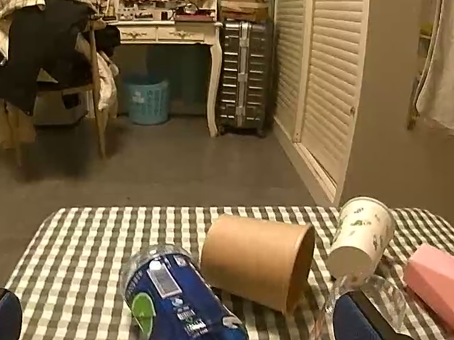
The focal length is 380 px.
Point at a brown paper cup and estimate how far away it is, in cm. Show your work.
Pixel: (256, 268)
Edge pixels: (249, 301), (262, 219)
Size in the image = √((262 − 249)² + (301 − 219)²) = 83 px
Actual size ≈ 7.2 cm
Depth = focal length × actual size ÷ size in the image = 380 × 7.2 ÷ 83 = 33.0 cm
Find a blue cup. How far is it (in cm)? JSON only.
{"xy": [181, 315], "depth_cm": 25.1}
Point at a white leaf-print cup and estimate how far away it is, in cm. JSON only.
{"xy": [360, 240], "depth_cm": 34.3}
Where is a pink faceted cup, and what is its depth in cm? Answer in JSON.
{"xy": [449, 287], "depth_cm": 28.1}
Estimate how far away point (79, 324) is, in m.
0.317
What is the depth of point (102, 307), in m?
0.338
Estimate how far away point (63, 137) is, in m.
2.271
